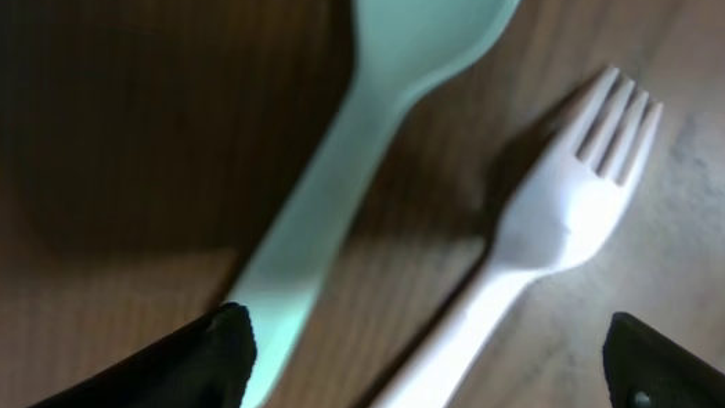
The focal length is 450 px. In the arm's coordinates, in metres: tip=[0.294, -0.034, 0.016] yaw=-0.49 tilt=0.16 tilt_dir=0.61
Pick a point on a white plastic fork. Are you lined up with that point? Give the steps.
White plastic fork: pixel (567, 205)
Going straight down, the gripper lands at: (415, 276)
Error right in the image ≈ 0.039 m
Error up in the image ≈ 0.022 m
Image right, in the arm's axes = (cos(yaw), sin(yaw)) = (cos(-0.49), sin(-0.49)) = (0.882, -0.471)
Image up, in the arm's axes = (-sin(yaw), cos(yaw)) = (0.471, 0.882)
Move = error right × image right + error up × image up = 0.039 × (0.882, -0.471) + 0.022 × (0.471, 0.882) = (0.045, 0.001) m
New position = tip + move = (0.294, -0.034) + (0.045, 0.001) = (0.339, -0.033) m
Distance to move = √(0.045² + 0.001²) = 0.045 m
Lined up (within 0.02 m)? 0.045 ≥ 0.02, so no
